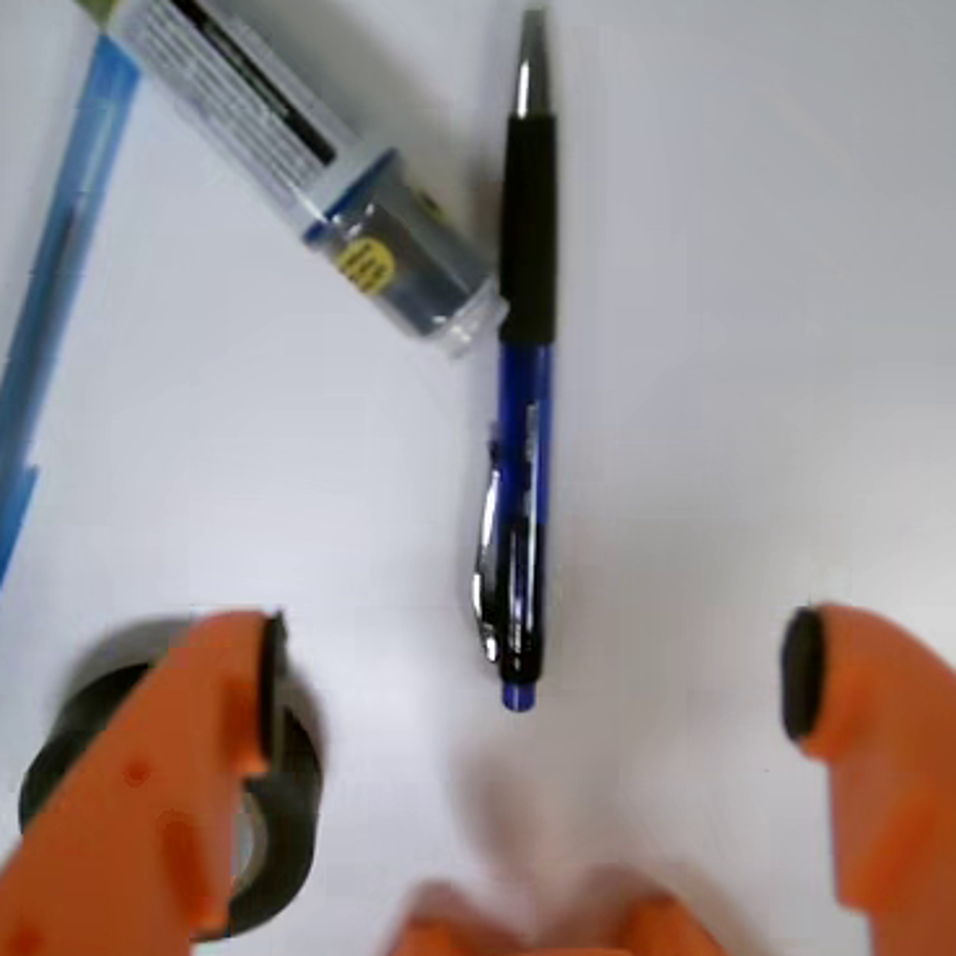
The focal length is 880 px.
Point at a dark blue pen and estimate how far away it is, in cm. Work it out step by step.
Location: (524, 361)
Edges: (505, 705), (533, 4)
Size in pixels = √((533 - 505)² + (705 - 4)²) = 702 px
Actual size ≈ 13.4 cm
Depth = focal length × actual size / size in pixels = 880 × 13.4 / 702 = 16.8 cm
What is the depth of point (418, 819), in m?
0.207
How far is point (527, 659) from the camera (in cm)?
18.0
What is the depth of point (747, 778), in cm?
20.0
